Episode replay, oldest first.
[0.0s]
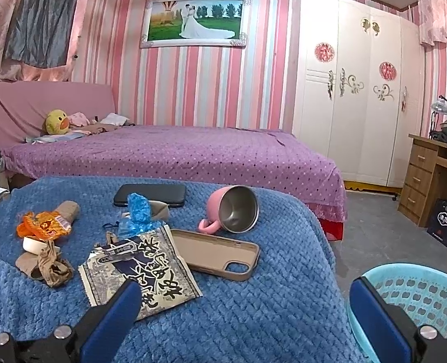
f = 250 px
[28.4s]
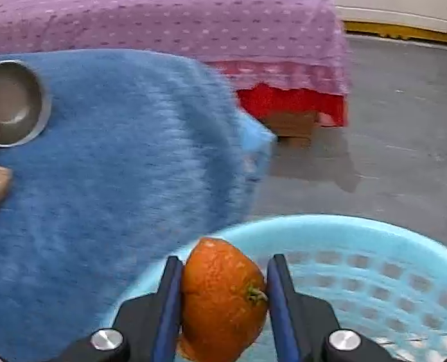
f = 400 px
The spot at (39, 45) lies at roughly 98 cm from the camera.
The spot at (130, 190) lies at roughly 29 cm from the camera.
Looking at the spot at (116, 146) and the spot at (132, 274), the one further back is the spot at (116, 146).
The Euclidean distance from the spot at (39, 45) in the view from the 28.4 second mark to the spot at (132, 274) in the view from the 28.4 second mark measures 98 cm.
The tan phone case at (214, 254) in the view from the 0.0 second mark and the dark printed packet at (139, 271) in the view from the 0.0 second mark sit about 12 cm from each other.
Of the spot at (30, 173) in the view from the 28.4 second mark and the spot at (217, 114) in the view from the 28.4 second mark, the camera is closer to the spot at (30, 173) in the view from the 28.4 second mark.
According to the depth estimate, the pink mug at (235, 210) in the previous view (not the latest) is 45 cm from the camera.
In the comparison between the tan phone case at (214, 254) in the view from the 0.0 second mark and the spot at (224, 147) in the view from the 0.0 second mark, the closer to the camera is the tan phone case at (214, 254) in the view from the 0.0 second mark.
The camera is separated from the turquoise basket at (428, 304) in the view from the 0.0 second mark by 28 cm.
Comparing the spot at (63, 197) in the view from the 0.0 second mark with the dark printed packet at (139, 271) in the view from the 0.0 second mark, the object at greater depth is the spot at (63, 197) in the view from the 0.0 second mark.
